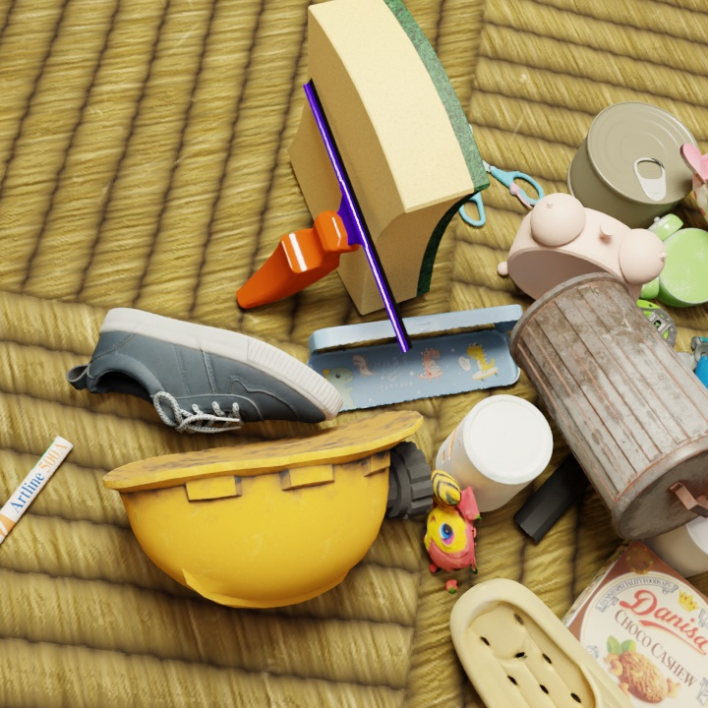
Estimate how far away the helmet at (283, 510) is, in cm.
72.6
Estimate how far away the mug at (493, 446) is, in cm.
81.1
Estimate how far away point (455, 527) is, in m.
0.77
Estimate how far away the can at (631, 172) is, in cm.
98.1
